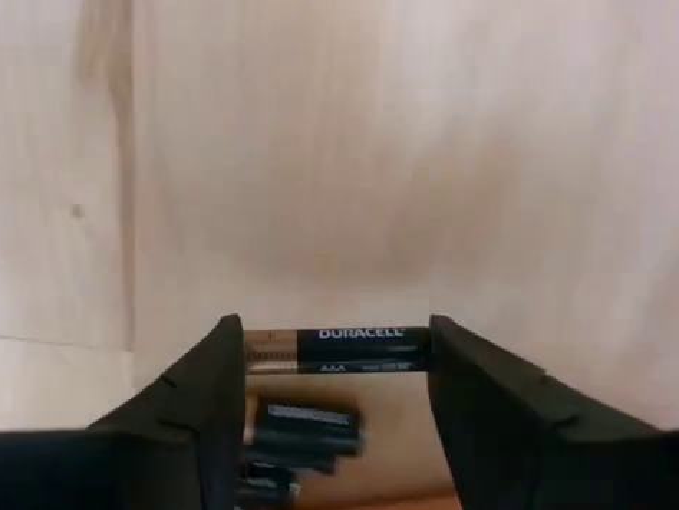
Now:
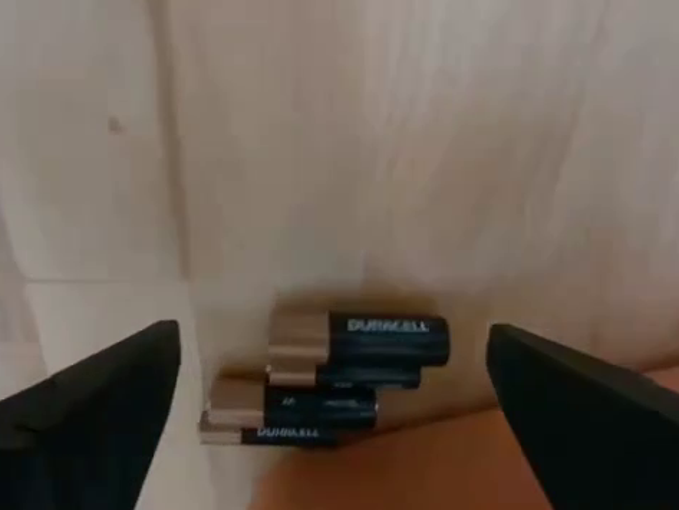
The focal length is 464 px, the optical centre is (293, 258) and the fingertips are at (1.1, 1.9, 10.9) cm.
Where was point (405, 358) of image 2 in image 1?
[322, 446]
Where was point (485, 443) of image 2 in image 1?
out of view
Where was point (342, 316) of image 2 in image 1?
[270, 401]
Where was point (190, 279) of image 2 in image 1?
[133, 350]
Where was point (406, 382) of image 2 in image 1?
[323, 469]
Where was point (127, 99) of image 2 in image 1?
[89, 192]
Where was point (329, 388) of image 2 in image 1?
[253, 467]
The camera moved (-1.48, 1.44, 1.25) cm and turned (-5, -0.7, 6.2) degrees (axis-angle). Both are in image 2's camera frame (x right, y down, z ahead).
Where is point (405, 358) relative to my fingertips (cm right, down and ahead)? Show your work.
Match in image 1: (322, 446)
Lens distortion: small
Corrected for the turn = (322, 446) rotated by (5, 0.7, -6.2) degrees = (344, 396)
Parallax in x = 344 - 405 = -61 px
Pixels from centre = 344 - 293 = 51 px
Depth = (focal length * move right - pixels from centre * move ahead) / parallax = (464 * (-1.48) - 51 * 1.25) / (-61) = (-686.72 - 63.75) / (-61) = -750.47 / (-61) = 12.3 cm
Right of the camera = (x - centre x) * depth / focal length = (405 - 293) * 12.3 / 464 = 3.0 cm
Down from the camera = (y - centre y) * depth / focal length = (358 - 258) * 12.3 / 464 = 2.7 cm
Offset = (right, down, depth) - fingertips = (3.0, 2.7, 12.3) - (1.1, 1.9, 10.9) = (1.9, 0.8, 1.4) cm
Would the fingertips close on that exact spot? maybe
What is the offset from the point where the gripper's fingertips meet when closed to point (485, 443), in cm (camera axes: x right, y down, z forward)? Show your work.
Match in image 1: out of view, so can't triangulate
Depth ~ 13.4 cm
Right of the camera = (x - centre x) * depth / focal length = (485 - 293) * 13.4 / 464 = 5.5 cm
Down from the camera = (y - centre y) * depth / focal length = (443 - 258) * 13.4 / 464 = 5.3 cm
Offset = (right, down, depth) - fingertips = (5.5, 5.3, 13.4) - (1.1, 1.9, 10.9) = (4.4, 3.4, 2.5) cm
Would the fingertips close on that exact spot? no
